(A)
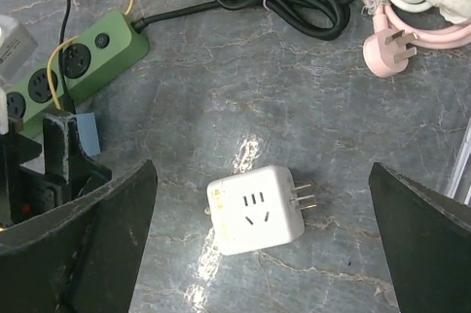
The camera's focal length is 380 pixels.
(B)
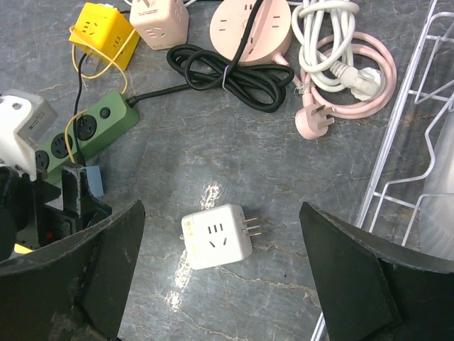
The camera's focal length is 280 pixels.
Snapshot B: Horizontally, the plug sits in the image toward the right.
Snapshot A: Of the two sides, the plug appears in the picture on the right.
